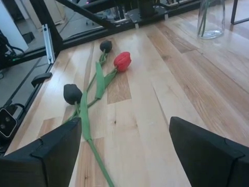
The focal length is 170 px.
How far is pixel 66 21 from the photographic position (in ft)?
16.849

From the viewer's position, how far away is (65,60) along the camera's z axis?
550 millimetres

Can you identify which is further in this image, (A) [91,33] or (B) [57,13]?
(B) [57,13]

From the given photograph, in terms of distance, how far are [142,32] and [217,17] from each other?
0.226m

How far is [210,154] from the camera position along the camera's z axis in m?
0.074

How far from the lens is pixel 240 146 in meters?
0.072

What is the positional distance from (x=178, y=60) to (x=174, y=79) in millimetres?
71

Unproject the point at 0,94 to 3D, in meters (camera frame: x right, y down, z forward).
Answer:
(-1.929, 0.012, 2.439)

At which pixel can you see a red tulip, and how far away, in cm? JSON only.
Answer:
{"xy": [122, 61], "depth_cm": 37.7}

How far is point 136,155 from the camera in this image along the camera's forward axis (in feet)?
0.709

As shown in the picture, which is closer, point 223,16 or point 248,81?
point 248,81

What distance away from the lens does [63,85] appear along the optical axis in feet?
1.348

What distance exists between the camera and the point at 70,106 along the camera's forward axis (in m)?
0.334

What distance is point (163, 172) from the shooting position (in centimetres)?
19.3

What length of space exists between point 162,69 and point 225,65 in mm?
112

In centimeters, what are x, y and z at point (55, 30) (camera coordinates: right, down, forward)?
(-25.6, -23.5, 60.5)

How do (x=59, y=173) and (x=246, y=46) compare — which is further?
(x=246, y=46)

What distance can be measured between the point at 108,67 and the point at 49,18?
0.334 m
